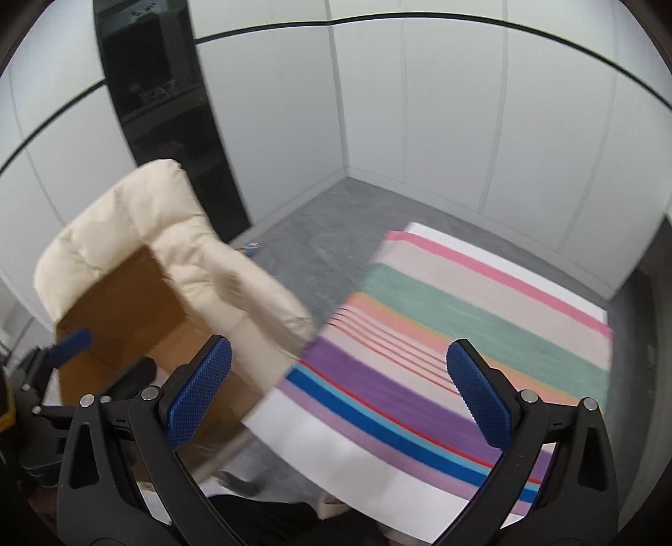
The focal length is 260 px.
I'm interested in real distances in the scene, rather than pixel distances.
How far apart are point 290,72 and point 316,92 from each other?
0.686 ft

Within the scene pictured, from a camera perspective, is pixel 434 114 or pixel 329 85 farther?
pixel 329 85

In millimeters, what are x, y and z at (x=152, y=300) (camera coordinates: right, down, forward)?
(-372, 72, 422)

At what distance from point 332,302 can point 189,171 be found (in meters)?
0.802

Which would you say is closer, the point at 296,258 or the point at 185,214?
the point at 185,214

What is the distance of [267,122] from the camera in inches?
41.26

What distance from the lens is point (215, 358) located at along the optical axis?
0.091m

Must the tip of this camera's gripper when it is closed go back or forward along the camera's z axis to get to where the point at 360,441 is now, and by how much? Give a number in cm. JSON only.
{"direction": "forward", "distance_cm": 16.6}

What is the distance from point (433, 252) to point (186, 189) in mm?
572

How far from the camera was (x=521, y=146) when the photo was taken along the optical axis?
795mm

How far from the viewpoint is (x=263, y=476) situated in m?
0.577

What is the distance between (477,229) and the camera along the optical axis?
1.204m

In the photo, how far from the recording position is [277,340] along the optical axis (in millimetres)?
442

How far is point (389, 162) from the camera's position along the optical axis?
1.372 meters

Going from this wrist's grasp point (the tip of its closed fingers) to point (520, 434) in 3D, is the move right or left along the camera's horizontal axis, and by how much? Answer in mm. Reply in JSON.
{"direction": "right", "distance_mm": 49}

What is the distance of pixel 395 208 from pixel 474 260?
3.098 ft

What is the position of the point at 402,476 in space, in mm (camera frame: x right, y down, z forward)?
(88, 283, 250)

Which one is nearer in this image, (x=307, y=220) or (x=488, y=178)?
(x=488, y=178)

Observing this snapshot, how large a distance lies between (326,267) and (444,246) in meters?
0.683

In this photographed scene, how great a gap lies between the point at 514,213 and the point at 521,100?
1.794 ft

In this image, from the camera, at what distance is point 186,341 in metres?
0.465

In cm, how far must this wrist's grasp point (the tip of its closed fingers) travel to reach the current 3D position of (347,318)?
30.8

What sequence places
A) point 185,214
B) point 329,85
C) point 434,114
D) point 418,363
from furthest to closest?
point 329,85 → point 434,114 → point 185,214 → point 418,363

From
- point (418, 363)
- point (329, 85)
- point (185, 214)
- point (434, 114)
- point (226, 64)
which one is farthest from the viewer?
point (329, 85)

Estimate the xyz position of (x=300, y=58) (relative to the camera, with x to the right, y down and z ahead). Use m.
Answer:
(-0.178, -1.013, 0.962)

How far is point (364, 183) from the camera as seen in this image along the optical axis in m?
1.589

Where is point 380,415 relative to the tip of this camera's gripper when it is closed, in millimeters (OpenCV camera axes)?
(60, 176, 189)
